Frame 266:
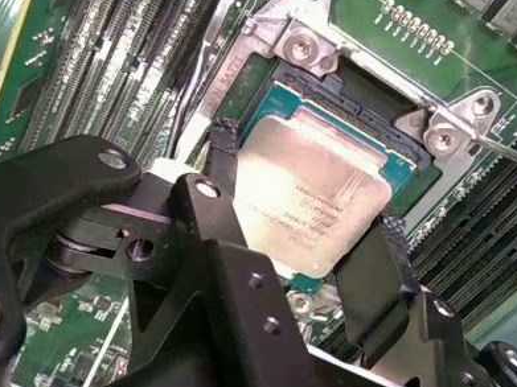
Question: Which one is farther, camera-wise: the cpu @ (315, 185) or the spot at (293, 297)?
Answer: The spot at (293, 297).

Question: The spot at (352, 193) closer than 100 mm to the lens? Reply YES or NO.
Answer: NO.

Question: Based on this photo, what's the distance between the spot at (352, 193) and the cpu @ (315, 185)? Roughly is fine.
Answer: Around 10 mm.

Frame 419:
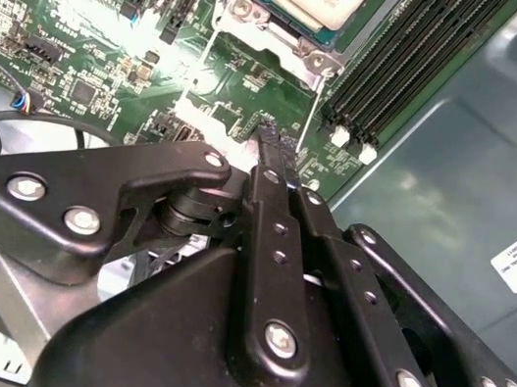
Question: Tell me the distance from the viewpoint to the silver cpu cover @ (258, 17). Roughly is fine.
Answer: Around 186 mm.

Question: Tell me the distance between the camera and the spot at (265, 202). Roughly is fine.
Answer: Around 104 mm.

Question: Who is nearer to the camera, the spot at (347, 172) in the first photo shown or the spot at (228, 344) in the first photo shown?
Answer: The spot at (228, 344) in the first photo shown.

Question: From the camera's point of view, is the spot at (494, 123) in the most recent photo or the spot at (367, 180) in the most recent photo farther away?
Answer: The spot at (367, 180) in the most recent photo.

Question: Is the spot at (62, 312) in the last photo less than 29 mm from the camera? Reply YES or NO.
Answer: NO.

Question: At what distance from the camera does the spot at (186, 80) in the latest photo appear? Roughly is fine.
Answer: Around 208 mm.

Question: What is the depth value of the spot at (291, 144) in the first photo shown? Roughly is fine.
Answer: Around 138 mm.

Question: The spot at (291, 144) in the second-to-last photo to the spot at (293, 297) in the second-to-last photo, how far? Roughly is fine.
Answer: Around 56 mm.

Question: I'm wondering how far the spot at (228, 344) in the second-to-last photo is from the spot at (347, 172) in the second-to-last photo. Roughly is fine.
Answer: Around 79 mm.

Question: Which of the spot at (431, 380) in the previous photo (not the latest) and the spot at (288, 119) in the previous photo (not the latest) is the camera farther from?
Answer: The spot at (288, 119) in the previous photo (not the latest).

